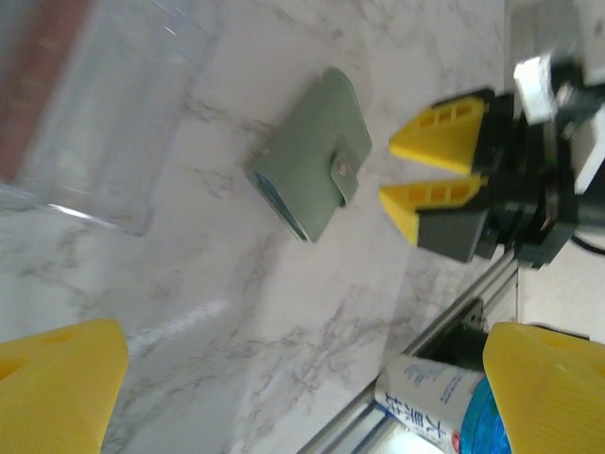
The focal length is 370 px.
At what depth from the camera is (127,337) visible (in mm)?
186

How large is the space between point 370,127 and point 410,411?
255 millimetres

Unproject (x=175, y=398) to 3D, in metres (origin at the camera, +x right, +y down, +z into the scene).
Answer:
(-0.071, 0.098, 0.208)

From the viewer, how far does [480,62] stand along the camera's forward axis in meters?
0.499

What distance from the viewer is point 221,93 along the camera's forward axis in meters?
0.215

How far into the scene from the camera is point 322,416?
1.002ft

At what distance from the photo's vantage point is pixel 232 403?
237 millimetres

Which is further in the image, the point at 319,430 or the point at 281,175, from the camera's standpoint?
the point at 319,430

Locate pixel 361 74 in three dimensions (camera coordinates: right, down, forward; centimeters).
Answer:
(5.1, -12.7, 30.9)

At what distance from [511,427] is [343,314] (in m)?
0.235

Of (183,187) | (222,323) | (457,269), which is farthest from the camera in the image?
(457,269)

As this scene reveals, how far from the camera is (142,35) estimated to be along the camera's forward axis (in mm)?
180

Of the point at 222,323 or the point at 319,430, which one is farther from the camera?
the point at 319,430

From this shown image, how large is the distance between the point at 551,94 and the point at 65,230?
0.707 feet

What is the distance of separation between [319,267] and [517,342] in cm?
21.2

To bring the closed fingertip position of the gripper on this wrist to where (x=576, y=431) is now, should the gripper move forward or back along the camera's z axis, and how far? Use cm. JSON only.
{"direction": "back", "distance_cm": 3.1}

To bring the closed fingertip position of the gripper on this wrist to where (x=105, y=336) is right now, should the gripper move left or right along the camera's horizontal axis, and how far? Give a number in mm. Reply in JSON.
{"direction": "left", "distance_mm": 46}

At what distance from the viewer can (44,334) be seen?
81mm

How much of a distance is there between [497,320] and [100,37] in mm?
686

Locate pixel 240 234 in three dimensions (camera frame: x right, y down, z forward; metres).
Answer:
(-0.038, 0.005, 0.232)

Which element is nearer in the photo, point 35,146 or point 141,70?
point 35,146

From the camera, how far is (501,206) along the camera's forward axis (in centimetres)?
18.6

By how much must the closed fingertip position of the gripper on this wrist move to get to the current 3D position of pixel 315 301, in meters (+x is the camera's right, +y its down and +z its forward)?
(0.010, 0.029, 0.192)

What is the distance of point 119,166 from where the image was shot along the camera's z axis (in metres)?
0.178

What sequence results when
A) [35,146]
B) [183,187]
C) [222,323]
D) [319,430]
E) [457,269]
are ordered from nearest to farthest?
[35,146]
[183,187]
[222,323]
[319,430]
[457,269]

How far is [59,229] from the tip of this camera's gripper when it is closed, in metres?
0.129

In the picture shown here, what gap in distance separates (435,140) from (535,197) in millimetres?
78
